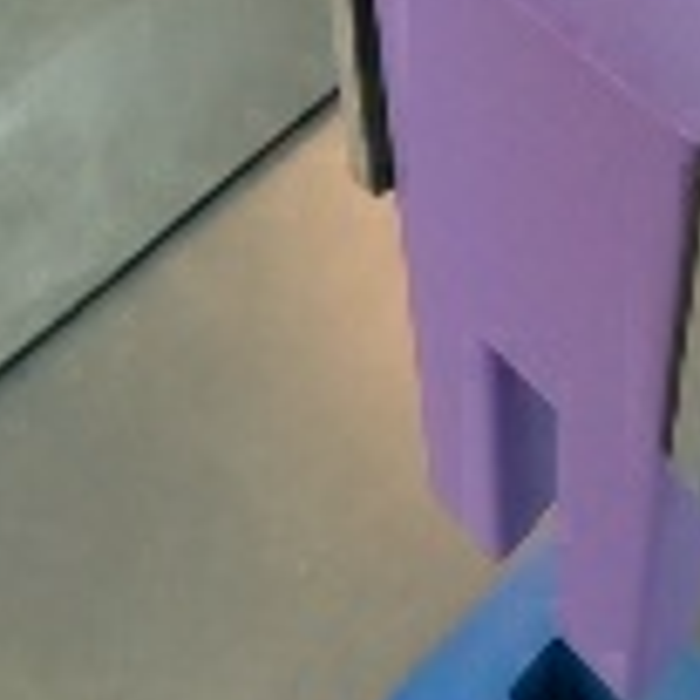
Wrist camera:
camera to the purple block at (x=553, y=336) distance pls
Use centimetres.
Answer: 13.8 cm.
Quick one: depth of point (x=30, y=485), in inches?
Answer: 20.0 in.
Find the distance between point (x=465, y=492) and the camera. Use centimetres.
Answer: 18.5 cm.
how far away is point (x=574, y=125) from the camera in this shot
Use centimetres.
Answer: 11.5 cm.
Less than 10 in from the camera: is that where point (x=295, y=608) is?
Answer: No.
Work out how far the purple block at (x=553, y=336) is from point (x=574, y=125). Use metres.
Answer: 0.028 m.
